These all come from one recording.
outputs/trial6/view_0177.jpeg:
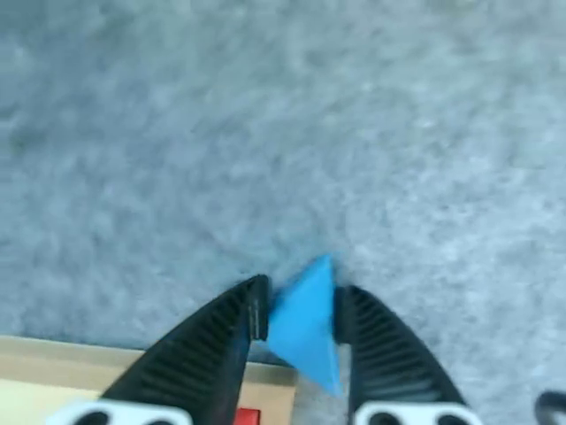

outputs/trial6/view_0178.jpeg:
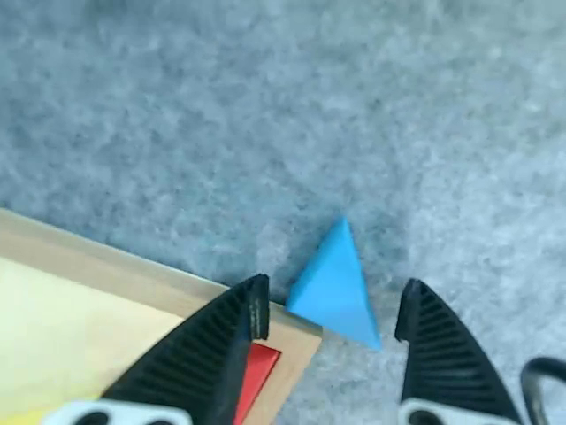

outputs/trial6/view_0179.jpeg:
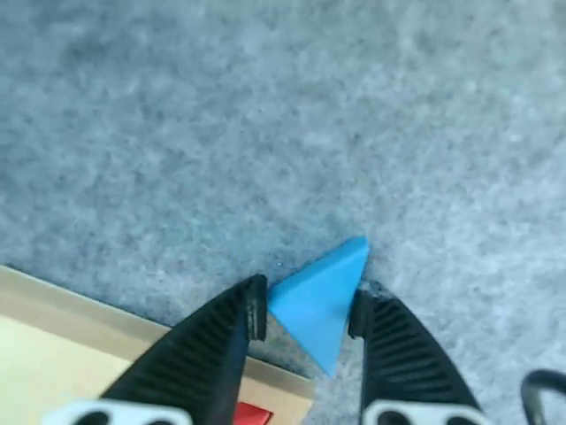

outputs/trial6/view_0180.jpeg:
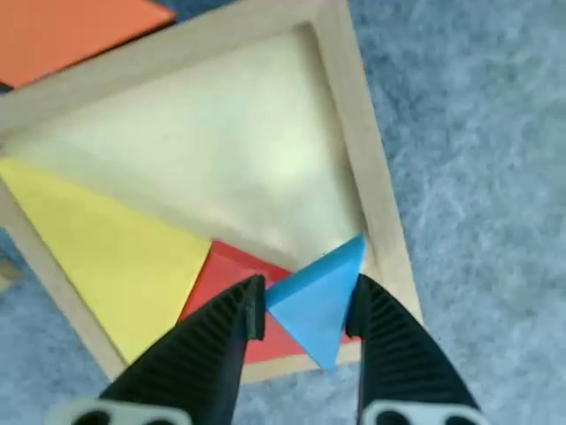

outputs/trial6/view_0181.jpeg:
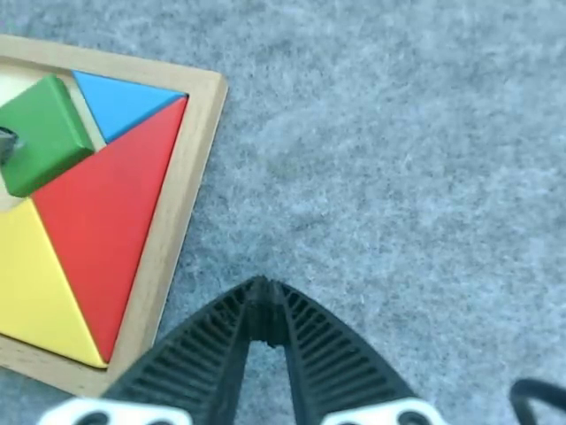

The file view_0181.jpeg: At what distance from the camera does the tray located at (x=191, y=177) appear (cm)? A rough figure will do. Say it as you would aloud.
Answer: Fourteen centimetres.
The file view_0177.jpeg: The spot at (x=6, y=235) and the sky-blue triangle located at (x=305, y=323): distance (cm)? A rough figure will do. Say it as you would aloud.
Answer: Nine centimetres.
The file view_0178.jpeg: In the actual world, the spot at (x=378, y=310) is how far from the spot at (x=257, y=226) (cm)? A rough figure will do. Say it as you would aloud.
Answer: Five centimetres.
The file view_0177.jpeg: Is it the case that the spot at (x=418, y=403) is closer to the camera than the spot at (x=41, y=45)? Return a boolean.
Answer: True
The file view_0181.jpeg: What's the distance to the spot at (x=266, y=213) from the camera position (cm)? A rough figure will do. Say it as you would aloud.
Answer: Fourteen centimetres.
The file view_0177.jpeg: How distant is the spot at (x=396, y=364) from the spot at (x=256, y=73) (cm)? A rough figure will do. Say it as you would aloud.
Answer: Eight centimetres.
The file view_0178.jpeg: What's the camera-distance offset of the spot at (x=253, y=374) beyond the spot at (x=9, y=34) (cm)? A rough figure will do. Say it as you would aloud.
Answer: Three centimetres.
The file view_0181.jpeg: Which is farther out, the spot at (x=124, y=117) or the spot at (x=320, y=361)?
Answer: The spot at (x=124, y=117).
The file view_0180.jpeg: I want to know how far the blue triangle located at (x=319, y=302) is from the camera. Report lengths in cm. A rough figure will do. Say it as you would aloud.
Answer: Eleven centimetres.
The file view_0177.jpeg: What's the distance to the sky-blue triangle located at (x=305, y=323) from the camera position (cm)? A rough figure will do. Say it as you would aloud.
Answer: Eleven centimetres.
